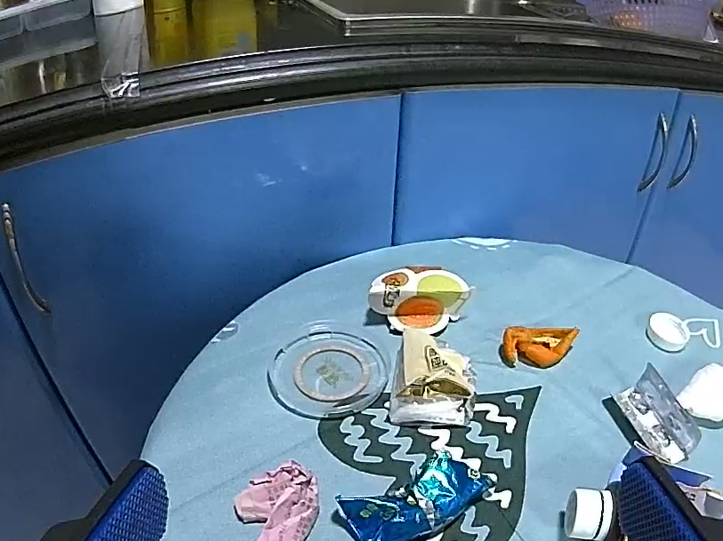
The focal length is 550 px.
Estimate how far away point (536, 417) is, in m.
0.379
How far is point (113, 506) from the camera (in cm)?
8.8
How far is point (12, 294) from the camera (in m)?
0.398
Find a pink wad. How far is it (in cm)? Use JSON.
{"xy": [282, 498], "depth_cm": 29.1}
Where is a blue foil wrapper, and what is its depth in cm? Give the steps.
Position in the image: (445, 486)
Opposite edges: (349, 532), (480, 473)
Span in pixels = sqrt((480 - 349)**2 + (532 - 473)**2) = 144 px
True span ~ 8.4 cm
Depth = focal length * true span / span in pixels = 550 * 8.4 / 144 = 32.1 cm
